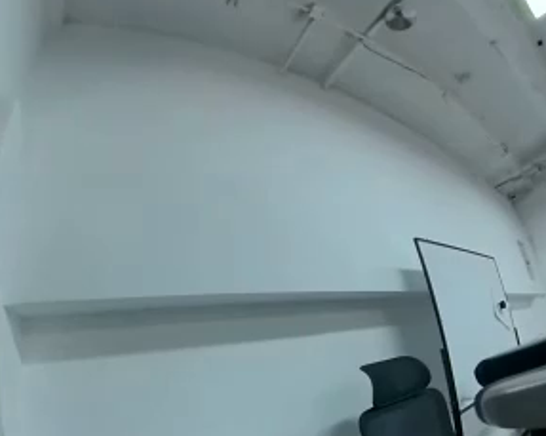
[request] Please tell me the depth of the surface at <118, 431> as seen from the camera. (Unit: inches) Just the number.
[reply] 25.3
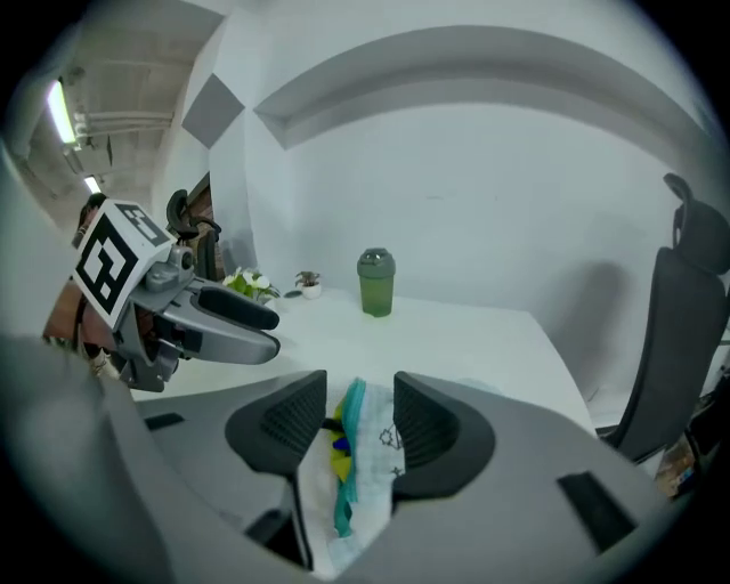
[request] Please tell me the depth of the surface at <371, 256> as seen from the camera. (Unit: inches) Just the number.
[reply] 14.1
